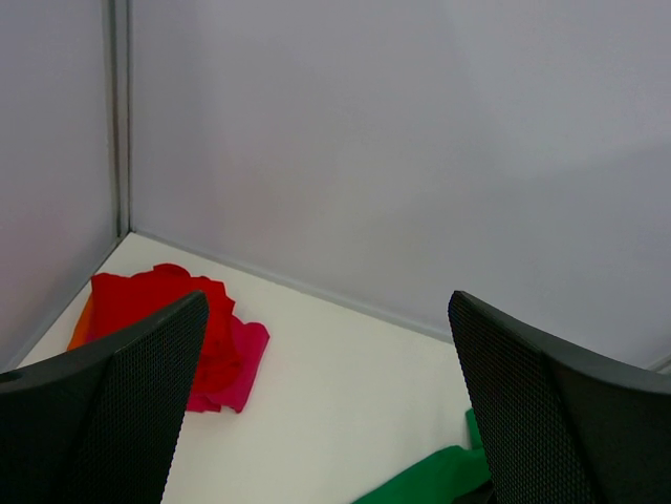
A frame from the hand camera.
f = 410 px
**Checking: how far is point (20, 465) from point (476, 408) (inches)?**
4.6 inches

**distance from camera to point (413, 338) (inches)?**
34.7 inches

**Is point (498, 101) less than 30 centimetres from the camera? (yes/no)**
No

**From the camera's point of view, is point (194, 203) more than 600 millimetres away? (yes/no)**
Yes

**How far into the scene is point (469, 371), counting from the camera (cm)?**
13.6 centimetres

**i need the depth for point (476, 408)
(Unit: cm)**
13.0 centimetres

